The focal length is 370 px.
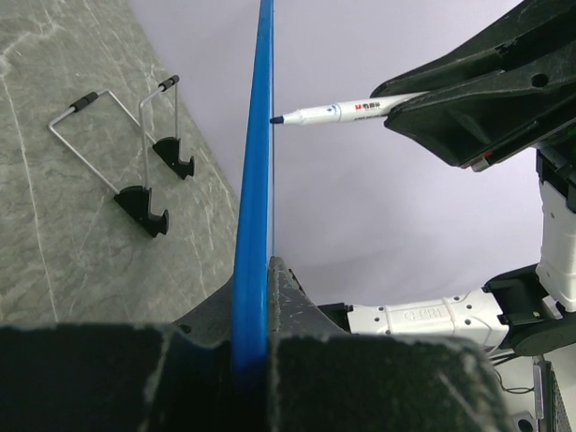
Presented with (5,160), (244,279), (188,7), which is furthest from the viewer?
(188,7)

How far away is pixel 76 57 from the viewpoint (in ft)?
1.618

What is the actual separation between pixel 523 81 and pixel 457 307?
35.4cm

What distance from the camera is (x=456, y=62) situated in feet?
0.639

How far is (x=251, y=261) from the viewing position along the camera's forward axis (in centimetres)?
7.0

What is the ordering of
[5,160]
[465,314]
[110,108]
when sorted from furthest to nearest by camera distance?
1. [110,108]
2. [465,314]
3. [5,160]

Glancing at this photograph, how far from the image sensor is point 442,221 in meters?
0.721

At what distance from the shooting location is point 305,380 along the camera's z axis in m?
0.031

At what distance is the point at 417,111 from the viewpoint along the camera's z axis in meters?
0.188

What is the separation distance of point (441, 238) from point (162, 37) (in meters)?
0.697

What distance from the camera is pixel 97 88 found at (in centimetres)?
50.3

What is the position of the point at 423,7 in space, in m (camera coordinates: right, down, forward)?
(0.239, -0.366, 0.646)

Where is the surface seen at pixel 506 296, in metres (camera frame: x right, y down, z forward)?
(0.281, 0.104, 0.472)

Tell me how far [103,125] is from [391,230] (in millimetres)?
545

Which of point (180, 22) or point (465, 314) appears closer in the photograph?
point (465, 314)

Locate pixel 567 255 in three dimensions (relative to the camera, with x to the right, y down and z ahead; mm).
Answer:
(292, 41, 383)

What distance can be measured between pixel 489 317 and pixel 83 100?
0.575m

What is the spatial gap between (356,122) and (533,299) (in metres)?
0.419

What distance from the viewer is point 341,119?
7.09 inches

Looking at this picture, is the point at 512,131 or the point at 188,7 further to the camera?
the point at 188,7

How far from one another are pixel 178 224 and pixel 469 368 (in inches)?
20.60

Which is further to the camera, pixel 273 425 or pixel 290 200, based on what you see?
pixel 290 200

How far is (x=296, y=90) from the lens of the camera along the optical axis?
2.360 feet
